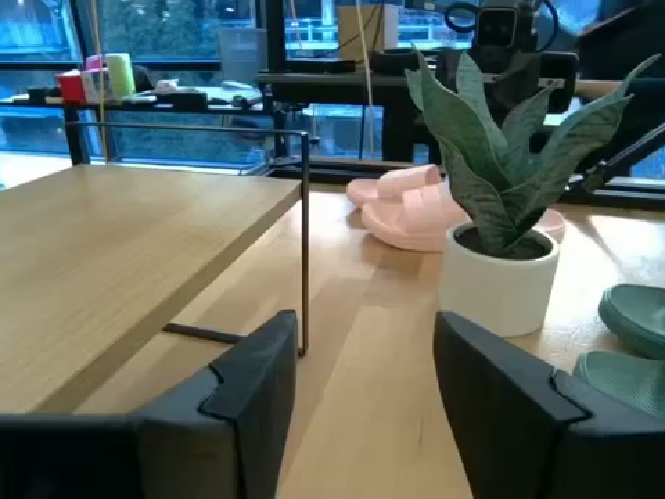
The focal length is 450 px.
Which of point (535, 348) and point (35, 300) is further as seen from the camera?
point (535, 348)

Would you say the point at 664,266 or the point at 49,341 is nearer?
the point at 49,341

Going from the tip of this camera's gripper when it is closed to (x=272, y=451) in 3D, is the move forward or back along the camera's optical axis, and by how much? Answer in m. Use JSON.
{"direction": "back", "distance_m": 0.031}

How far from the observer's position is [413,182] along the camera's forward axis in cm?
57.2

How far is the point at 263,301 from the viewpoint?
450 mm

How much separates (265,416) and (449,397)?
0.139ft

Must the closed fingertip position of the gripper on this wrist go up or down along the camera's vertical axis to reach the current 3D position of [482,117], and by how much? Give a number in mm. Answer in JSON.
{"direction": "up", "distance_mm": 128}

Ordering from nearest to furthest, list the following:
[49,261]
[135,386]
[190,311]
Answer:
[49,261]
[135,386]
[190,311]

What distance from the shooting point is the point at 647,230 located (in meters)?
0.61

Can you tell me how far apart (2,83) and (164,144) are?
1.41 meters

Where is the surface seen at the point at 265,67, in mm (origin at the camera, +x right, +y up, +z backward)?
(-183, 496, -1220)

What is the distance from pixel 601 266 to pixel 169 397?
566 mm

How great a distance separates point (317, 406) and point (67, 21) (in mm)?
3849

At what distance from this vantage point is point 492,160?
0.34 metres

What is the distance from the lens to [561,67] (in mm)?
508

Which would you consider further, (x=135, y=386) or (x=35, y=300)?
(x=135, y=386)

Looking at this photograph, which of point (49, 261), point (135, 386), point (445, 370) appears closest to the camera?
point (445, 370)

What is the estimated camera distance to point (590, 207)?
694 millimetres

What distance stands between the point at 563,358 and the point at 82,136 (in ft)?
10.60

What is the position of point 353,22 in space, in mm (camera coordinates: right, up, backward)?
(57, 601, -1192)

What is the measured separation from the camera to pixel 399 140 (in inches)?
45.69

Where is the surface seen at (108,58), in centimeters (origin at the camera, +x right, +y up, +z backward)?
(-109.5, 93.1, -217.4)

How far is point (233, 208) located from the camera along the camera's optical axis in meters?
0.28

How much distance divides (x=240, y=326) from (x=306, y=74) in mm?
909

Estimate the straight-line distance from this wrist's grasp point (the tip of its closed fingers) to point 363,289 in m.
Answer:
0.37

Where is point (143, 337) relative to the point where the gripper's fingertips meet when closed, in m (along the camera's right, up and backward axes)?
(-0.086, -0.015, -0.071)

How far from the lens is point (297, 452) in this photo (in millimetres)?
289
